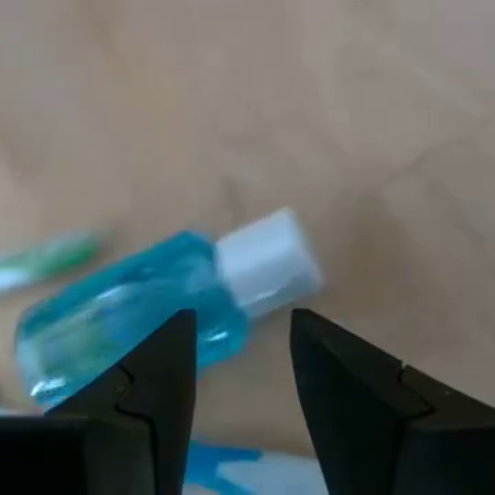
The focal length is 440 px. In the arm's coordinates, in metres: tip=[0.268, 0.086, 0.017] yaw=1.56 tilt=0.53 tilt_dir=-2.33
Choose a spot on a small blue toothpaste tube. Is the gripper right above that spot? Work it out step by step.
Small blue toothpaste tube: pixel (136, 315)
Where the gripper would land: (250, 320)
Error right in the image ≈ -0.029 m
Error up in the image ≈ 0.001 m
Image right, in the arm's axes = (cos(yaw), sin(yaw)) = (cos(1.56), sin(1.56)) = (0.011, 1.000)
Image up, in the arm's axes = (-sin(yaw), cos(yaw)) = (-1.000, 0.011)
Move = error right × image right + error up × image up = -0.029 × (0.011, 1.000) + 0.001 × (-1.000, 0.011) = (-0.001, -0.029) m
Target = tip + move = (0.268, 0.086) + (-0.001, -0.029) = (0.267, 0.057) m
Distance to move = √((-0.001)² + (-0.029)²) = 0.029 m
Lined up (within 0.02 m)? 0.029 ≥ 0.02, so no
